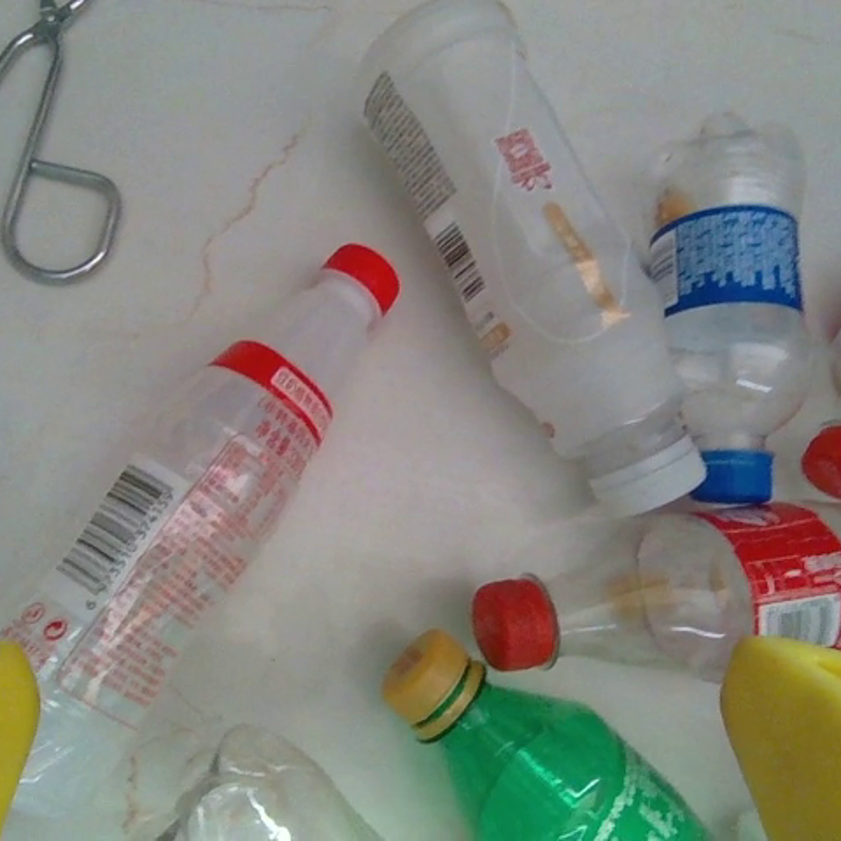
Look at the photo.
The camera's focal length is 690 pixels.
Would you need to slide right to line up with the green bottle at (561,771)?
Yes.
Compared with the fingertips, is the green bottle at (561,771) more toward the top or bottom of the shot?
Bottom.
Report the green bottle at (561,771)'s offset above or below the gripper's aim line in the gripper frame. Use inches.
down 4.4
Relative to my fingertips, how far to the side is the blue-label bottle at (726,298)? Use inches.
right 5.3
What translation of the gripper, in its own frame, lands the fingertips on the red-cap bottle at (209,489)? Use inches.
left 1.9, down 1.2 and forward 3.9
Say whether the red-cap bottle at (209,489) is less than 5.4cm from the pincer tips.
No.
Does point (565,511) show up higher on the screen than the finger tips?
Yes.
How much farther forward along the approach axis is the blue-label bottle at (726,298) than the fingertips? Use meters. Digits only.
0.186
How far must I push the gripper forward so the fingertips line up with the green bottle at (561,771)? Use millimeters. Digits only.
71
